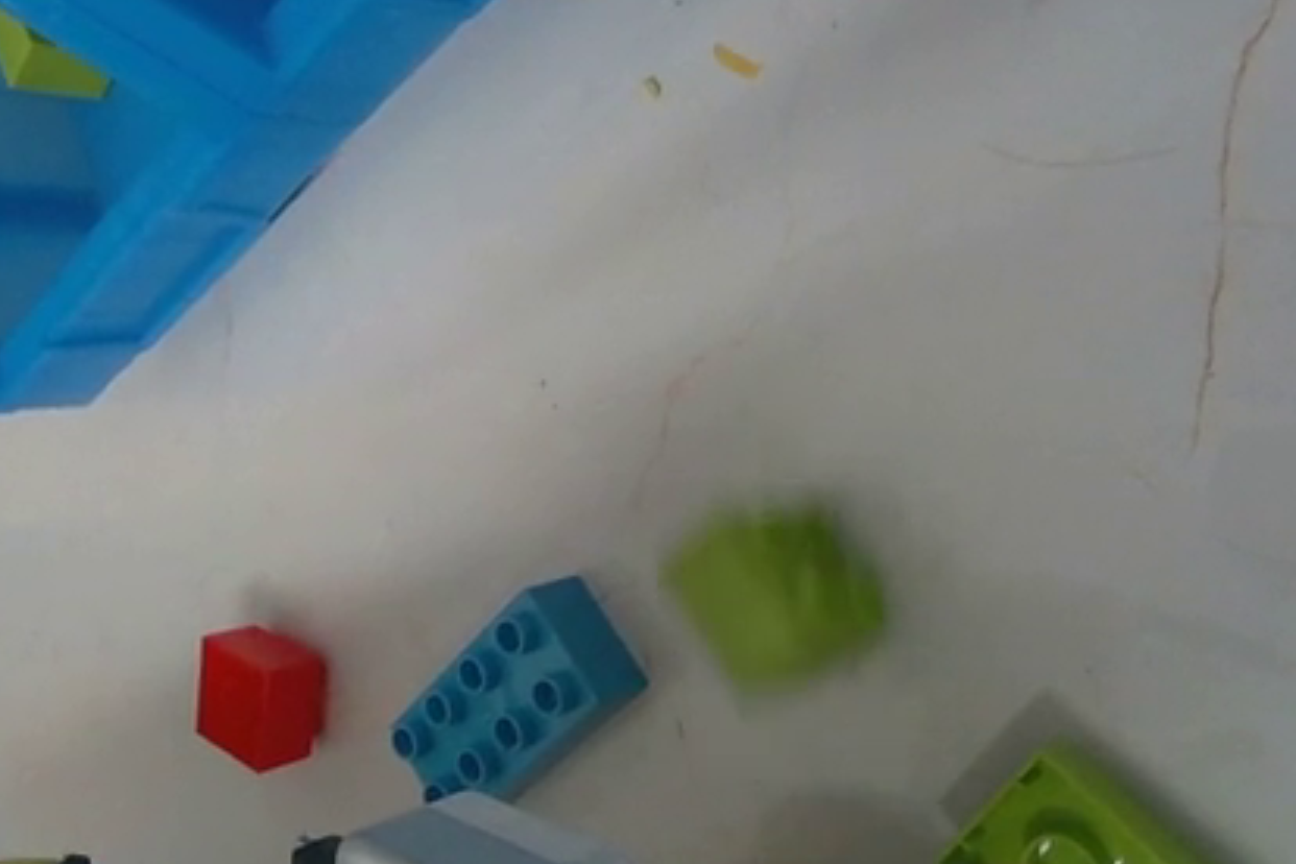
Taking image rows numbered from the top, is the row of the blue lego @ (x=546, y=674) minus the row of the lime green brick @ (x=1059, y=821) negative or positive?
negative
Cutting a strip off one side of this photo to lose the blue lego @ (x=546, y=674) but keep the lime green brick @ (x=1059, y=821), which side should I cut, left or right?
left
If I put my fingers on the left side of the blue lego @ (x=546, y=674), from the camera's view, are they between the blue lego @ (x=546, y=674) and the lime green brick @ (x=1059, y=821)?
no
